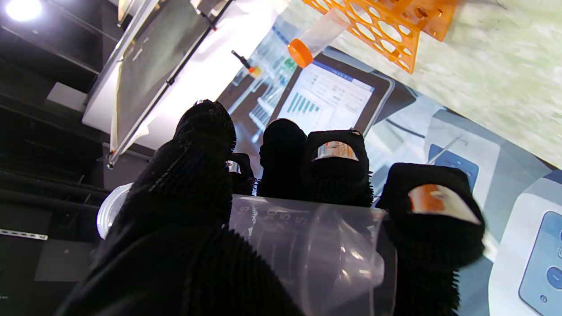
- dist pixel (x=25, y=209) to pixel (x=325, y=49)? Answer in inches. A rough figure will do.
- ~120 inches
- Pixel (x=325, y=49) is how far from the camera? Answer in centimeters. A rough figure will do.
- Estimated at 88 centimeters.
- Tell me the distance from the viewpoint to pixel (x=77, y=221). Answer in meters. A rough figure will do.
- It's 2.57 meters away.
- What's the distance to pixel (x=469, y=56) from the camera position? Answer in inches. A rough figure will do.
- Close to 11 inches.
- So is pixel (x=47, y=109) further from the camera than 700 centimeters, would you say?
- no
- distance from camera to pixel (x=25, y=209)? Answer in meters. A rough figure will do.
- Its depth is about 2.26 meters.
